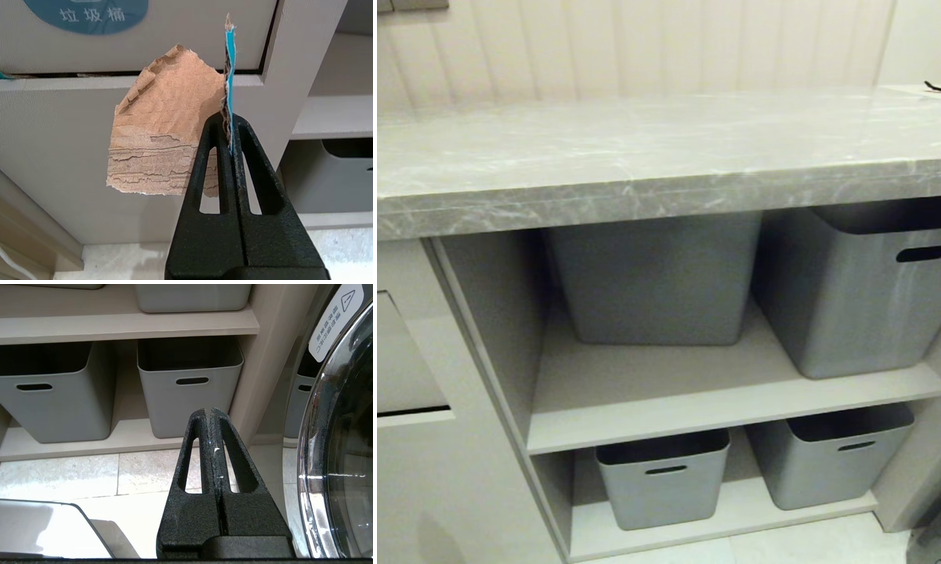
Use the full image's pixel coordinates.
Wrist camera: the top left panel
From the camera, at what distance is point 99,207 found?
0.584 m

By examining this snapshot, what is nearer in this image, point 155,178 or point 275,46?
point 155,178

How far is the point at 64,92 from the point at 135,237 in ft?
1.678

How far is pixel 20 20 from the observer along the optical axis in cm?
25.8

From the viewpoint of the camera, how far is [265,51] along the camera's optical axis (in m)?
0.295

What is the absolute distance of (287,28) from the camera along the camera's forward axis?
259 millimetres

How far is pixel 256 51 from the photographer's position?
292 millimetres

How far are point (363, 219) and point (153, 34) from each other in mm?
760

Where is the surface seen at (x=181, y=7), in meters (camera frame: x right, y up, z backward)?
(-0.004, 0.109, -0.245)

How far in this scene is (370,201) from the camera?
0.705m

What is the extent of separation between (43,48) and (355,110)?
0.427 meters

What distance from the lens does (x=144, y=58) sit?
297mm

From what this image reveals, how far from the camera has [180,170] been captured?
0.486 feet

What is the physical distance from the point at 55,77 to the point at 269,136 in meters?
0.270

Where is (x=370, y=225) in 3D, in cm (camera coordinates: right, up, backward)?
(47.9, -22.2, -76.7)

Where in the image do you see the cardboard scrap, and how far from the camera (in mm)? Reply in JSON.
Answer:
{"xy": [161, 145], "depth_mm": 150}

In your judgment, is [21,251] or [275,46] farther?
[21,251]

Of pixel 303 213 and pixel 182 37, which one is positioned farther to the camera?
pixel 303 213
